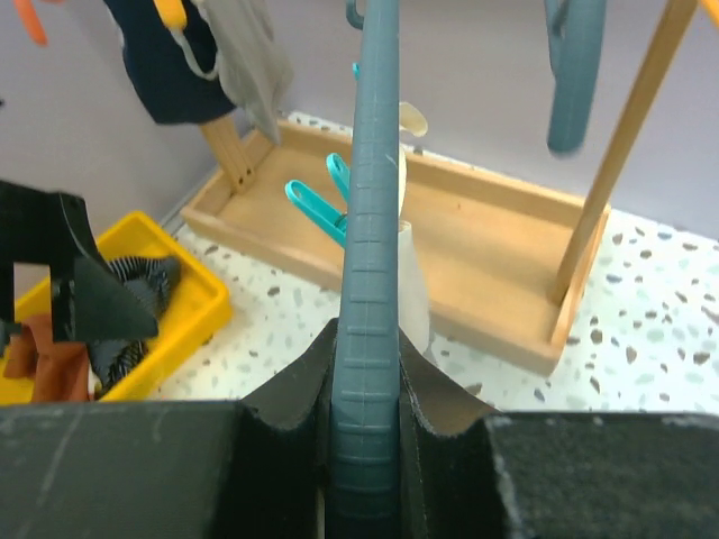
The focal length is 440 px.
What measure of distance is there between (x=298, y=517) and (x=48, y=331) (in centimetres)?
59.8

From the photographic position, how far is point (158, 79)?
0.475 meters

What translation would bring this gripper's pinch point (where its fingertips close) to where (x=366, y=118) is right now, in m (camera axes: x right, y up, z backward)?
(0.001, 0.053, 0.052)

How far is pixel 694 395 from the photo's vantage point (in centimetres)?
48.2

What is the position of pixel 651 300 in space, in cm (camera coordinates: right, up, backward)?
(35.4, -3.0, -54.7)

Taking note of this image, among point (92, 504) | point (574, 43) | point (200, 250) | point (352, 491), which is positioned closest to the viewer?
point (92, 504)

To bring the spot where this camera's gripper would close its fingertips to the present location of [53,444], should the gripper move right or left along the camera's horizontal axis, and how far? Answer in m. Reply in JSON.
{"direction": "left", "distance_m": 0.022}

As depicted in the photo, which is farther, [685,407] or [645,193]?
[645,193]

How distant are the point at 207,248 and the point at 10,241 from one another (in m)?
0.435

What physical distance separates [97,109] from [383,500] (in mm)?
737

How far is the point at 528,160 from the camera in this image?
649mm

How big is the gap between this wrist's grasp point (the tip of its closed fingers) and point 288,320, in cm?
47.2

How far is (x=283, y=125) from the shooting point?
75.7cm

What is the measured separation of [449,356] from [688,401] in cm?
26.3

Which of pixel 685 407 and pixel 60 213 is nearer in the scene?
pixel 60 213

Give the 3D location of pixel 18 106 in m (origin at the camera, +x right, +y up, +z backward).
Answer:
(-0.439, 0.214, -0.548)

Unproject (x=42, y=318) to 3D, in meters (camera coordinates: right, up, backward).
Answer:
(-0.402, -0.052, -0.538)

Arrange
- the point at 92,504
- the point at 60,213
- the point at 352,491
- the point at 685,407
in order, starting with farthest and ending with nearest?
the point at 685,407, the point at 60,213, the point at 352,491, the point at 92,504

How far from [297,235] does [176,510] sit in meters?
0.658

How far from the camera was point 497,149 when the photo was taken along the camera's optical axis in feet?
2.180

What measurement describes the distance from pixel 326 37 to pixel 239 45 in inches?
12.26

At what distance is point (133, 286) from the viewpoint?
24.11 inches

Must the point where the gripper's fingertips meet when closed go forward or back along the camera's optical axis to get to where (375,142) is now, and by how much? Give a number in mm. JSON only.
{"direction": "back", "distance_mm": 56}

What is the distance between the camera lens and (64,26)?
55.5 centimetres

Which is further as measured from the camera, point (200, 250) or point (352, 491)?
point (200, 250)

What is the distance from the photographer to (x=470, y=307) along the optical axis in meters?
0.570

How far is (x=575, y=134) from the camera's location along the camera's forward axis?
190mm
